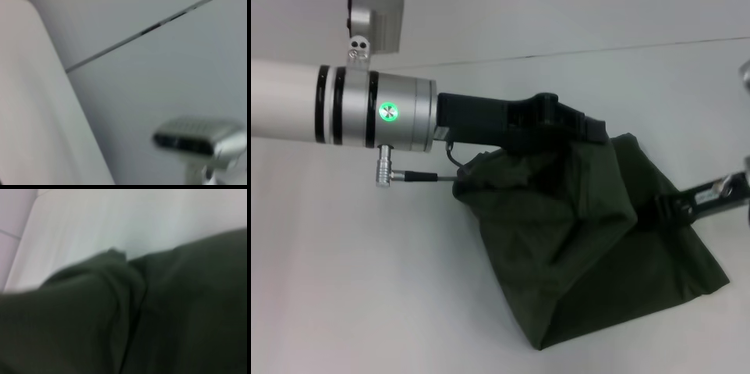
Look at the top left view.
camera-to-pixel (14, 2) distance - 0.607 m
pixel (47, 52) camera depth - 0.645 m
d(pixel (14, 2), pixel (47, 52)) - 0.097 m
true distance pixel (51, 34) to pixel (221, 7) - 0.326 m
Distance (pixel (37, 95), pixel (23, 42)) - 0.094 m
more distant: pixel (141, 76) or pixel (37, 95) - pixel (141, 76)
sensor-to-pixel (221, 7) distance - 0.627 m
